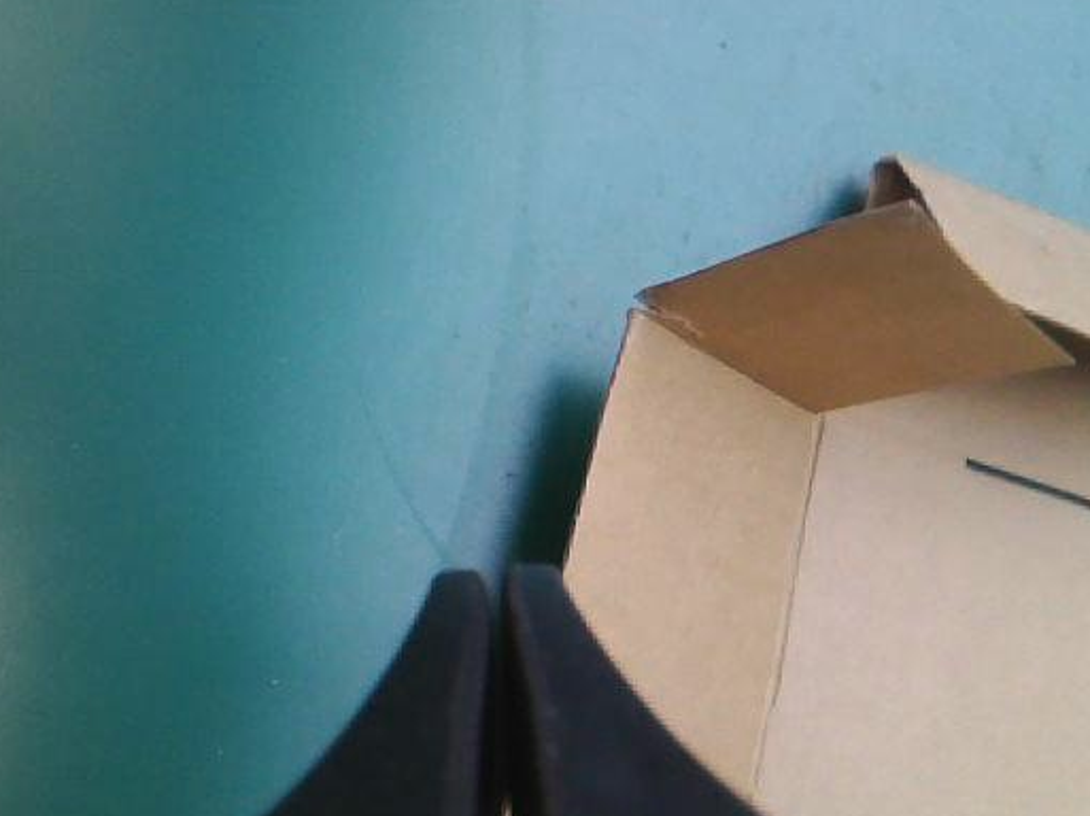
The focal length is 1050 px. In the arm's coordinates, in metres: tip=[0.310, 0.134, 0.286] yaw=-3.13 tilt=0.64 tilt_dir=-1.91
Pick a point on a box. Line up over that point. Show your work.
Box: at (963, 638)
Going straight down, the gripper lands at: (329, 634)
Error right in the picture ≈ 0.209 m
Error up in the picture ≈ -0.006 m
Picture right, in the arm's axes = (cos(yaw), sin(yaw)) = (cos(-3.13), sin(-3.13)) = (-1.000, -0.012)
Picture up, in the arm's axes = (-sin(yaw), cos(yaw)) = (0.012, -1.000)
Move = error right × picture right + error up × picture up = 0.209 × (-1.000, -0.012) + (-0.006) × (0.012, -1.000) = (-0.209, 0.003) m
New position = tip + move = (0.310, 0.134) + (-0.209, 0.003) = (0.101, 0.137) m
Length of the move = √((-0.209)² + 0.003²) = 0.209 m
Lined up already (within 0.02 m)? 0.209 ≥ 0.02, so no
